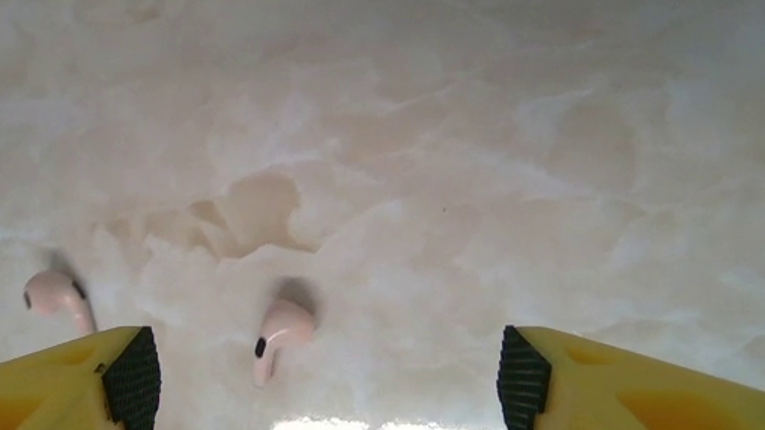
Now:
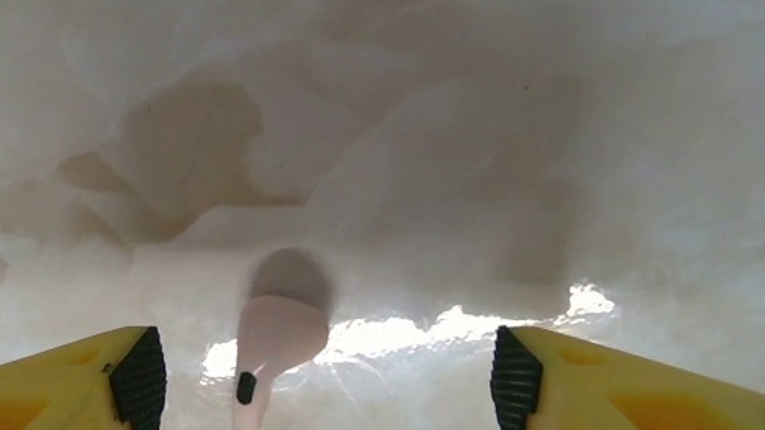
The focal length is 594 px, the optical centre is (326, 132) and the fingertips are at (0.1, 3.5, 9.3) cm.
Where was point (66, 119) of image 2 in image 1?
[201, 180]
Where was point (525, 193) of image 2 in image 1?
[438, 270]
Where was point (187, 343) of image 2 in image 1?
[237, 321]
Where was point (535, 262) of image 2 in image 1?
[439, 313]
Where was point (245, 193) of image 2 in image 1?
[285, 239]
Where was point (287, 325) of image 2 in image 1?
[291, 317]
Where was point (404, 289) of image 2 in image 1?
[363, 313]
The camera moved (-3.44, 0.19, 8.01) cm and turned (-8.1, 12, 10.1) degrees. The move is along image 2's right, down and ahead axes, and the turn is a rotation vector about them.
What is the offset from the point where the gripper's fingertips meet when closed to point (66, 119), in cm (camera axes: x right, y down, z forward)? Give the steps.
Same point in image 1: (201, 180)
Lens distortion: small, but the point shifts too little to triangulate reliably
Depth by eye ≈ 10.7 cm
Right of the camera = (x − centre x) × depth ÷ focal length = (66 − 326) × 10.7 ÷ 594 = -4.7 cm
Down from the camera = (y − centre y) × depth ÷ focal length = (119 − 132) × 10.7 ÷ 594 = -0.2 cm
From the fingertips = (right, down, depth) − fingertips = (-4.7, -0.2, 10.7) − (0.1, 3.5, 9.3) = (-4.8, -3.7, 1.4) cm
Between the fingers? no
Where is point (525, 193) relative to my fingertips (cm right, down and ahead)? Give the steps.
Same point in image 1: (438, 270)
Lens distortion: small
Without the rotation = (438, 270) rotated by (8.1, -12, -10.1) degrees = (326, 172)
Parallax in x = 326 − 525 = -199 px
Pixels from centre = 326 − 326 = 0 px
Depth = (focal length × move right − pixels from centre × move ahead) ÷ parallax = (594 × (-3.44) − 0 × 8.01) ÷ (-199) = (-2043.36 − 0) ÷ (-199) = -2043.36 ÷ (-199) = 10.3 cm
Right of the camera = (x − centre x) × depth ÷ focal length = (525 − 326) × 10.3 ÷ 594 = 3.5 cm
Down from the camera = (y − centre y) × depth ÷ focal length = (193 − 132) × 10.3 ÷ 594 = 1.1 cm
From the fingertips = (right, down, depth) − fingertips = (3.5, 1.1, 10.3) − (0.1, 3.5, 9.3) = (3.4, -2.4, 1.0) cm
Between the fingers? no
